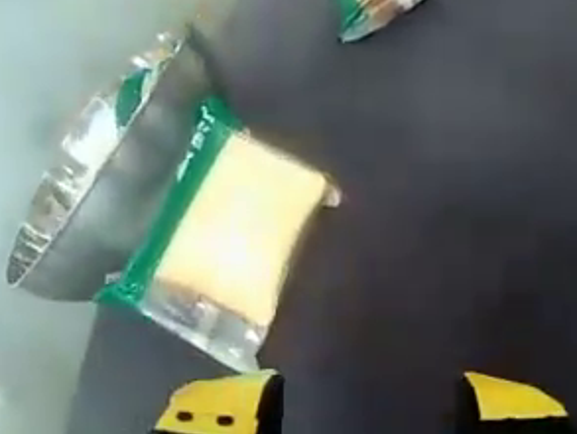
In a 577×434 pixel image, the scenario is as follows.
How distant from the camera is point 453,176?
0.719ft

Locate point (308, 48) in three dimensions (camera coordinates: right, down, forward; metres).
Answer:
(0.018, -0.186, 0.437)

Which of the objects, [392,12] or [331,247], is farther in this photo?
[392,12]

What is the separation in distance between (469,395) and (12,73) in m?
0.596

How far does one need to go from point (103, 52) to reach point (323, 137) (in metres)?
0.461

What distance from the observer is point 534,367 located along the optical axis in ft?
0.460

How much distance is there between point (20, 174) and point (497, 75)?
20.21 inches

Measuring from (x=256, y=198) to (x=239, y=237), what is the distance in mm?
26

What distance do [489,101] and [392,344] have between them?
6.17 inches

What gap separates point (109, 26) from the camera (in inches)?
23.61

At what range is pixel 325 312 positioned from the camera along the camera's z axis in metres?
0.231

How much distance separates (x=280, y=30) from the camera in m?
0.529

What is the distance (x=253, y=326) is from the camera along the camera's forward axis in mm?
227

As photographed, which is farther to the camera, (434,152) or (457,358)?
(434,152)

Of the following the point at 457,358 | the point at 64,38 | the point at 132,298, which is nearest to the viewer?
the point at 457,358

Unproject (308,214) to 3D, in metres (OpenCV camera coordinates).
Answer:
(0.012, -0.002, 0.249)

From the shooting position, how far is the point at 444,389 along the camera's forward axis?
162 mm

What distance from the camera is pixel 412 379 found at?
0.574 feet

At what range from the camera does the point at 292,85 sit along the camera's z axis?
1.334 ft

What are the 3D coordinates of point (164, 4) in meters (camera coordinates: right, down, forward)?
(-0.255, -0.403, 0.714)

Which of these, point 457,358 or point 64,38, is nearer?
point 457,358

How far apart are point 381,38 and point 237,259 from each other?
0.246 m

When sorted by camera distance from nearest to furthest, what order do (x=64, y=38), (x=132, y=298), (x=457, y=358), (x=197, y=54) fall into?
(x=457, y=358) → (x=132, y=298) → (x=197, y=54) → (x=64, y=38)
